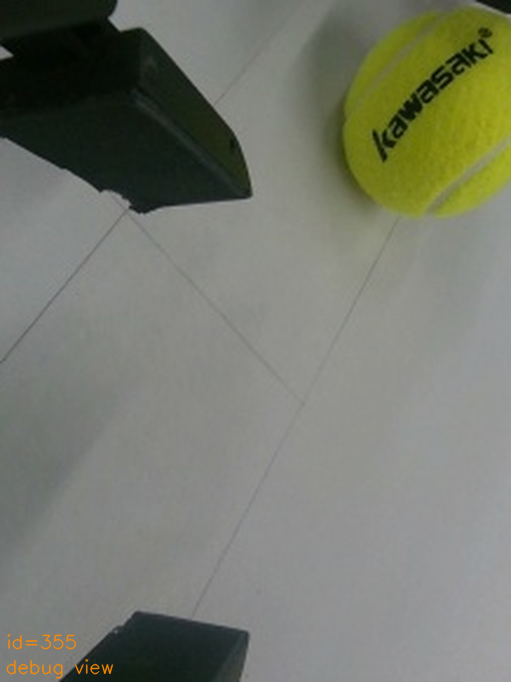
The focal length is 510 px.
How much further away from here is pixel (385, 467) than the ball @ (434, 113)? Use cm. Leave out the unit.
6.8
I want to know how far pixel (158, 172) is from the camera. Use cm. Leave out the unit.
7.9
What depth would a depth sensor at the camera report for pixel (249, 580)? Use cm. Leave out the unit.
17.2
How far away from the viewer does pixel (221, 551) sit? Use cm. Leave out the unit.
16.3
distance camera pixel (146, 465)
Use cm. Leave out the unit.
14.4
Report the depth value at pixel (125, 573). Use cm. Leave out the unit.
13.9
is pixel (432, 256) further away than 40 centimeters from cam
no
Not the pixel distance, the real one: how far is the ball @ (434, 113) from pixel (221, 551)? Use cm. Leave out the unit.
15.3
